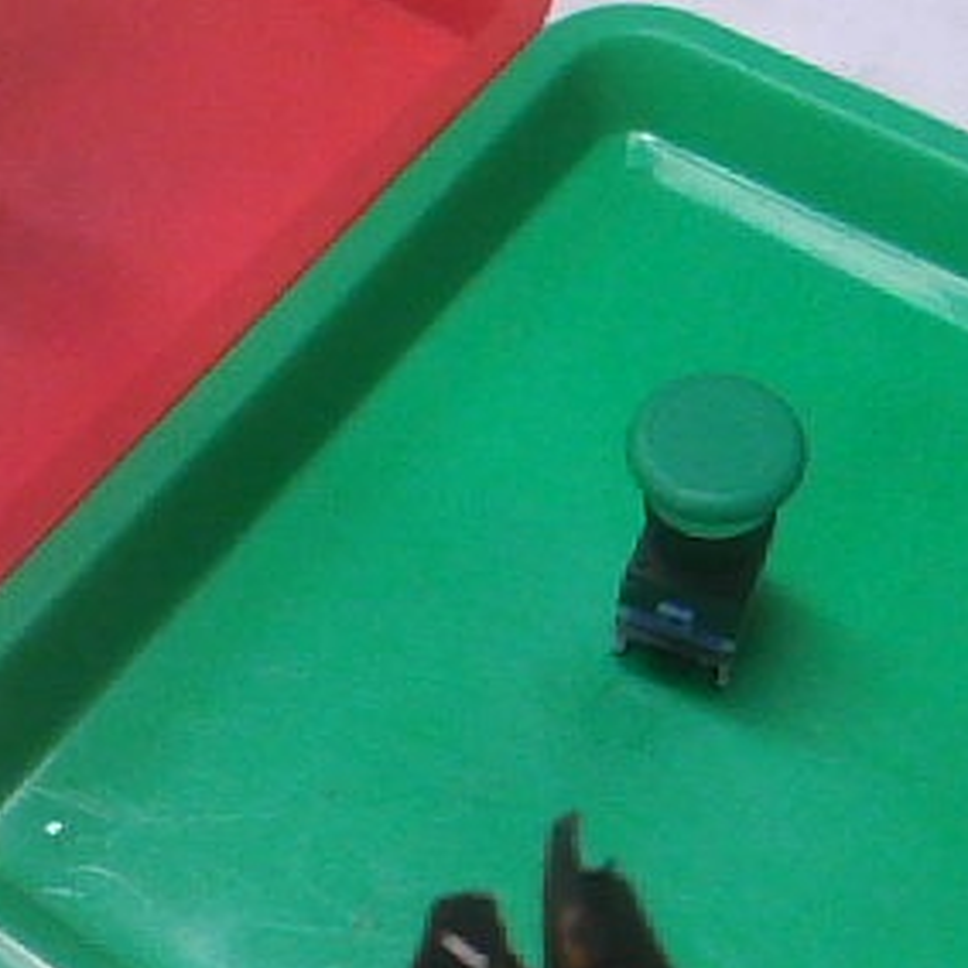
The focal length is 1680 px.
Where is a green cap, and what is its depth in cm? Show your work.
Location: (716, 442)
Opposite edges: (656, 394), (772, 511)
Apparent size = sqrt((772 - 656)^2 + (511 - 394)^2) = 165 px
Actual size: about 3.6 cm
Depth = focal length * actual size / apparent size = 1680 * 3.6 / 165 = 36.7 cm
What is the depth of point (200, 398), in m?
0.417
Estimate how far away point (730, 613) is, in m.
0.381
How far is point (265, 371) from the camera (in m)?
0.423
